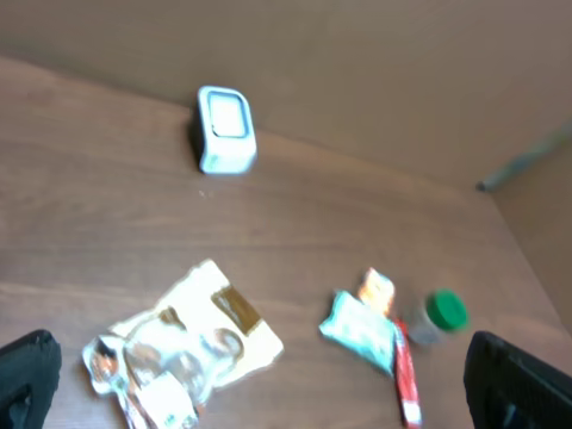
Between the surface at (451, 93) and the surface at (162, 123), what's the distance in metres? 0.564
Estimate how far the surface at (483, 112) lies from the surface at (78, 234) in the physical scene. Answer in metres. 0.814
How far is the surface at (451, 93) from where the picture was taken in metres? 0.792
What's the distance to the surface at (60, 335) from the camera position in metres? 0.399
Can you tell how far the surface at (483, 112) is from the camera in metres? 0.848
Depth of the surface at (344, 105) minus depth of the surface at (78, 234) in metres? 0.302
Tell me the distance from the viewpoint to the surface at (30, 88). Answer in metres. 0.557
